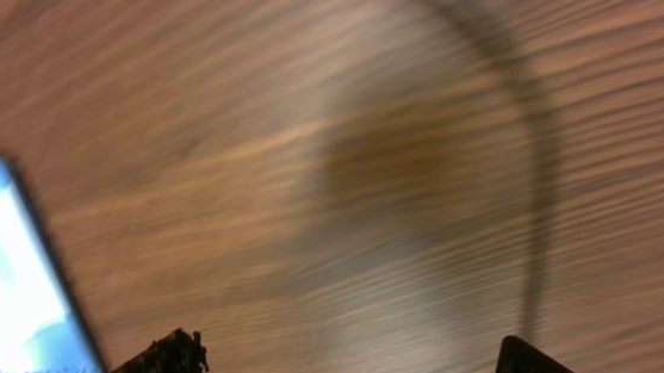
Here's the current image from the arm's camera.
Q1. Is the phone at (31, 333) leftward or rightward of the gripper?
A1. Left.

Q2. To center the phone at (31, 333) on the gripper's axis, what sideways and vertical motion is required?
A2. Left 0.207 m; down 0.101 m.

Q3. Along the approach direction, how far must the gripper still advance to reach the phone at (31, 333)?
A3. 0.118 m.

